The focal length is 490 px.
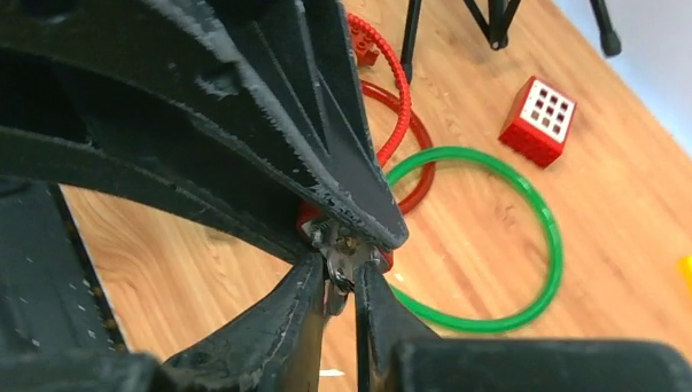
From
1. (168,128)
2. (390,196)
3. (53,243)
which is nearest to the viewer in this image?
(168,128)

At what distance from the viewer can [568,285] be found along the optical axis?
0.471 m

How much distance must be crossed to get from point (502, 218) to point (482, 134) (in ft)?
0.344

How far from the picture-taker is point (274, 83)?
0.407ft

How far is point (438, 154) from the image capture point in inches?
18.92

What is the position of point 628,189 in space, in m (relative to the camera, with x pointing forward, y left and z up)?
(0.572, -0.335, 0.007)

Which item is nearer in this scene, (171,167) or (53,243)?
(171,167)

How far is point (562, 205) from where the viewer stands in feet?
1.722

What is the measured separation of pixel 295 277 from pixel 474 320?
0.327m

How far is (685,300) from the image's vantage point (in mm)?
510

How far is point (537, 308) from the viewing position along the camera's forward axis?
17.19 inches

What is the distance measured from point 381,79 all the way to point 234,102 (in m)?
0.451

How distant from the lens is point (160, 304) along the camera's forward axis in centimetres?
35.2

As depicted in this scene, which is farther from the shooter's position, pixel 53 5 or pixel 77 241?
pixel 77 241

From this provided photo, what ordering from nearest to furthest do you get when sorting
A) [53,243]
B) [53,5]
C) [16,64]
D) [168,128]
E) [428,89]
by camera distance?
[53,5], [16,64], [168,128], [53,243], [428,89]

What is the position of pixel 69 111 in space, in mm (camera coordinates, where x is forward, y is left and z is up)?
(107, 59, 18)

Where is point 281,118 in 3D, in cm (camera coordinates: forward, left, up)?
(10.8, 1.4, 1.7)

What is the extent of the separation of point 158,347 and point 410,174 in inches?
10.64

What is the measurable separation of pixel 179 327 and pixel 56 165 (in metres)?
0.265

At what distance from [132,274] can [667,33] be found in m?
0.706

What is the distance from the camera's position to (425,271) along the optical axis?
43.1 centimetres

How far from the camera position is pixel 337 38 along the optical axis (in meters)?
0.146

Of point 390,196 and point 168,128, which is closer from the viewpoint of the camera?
point 168,128
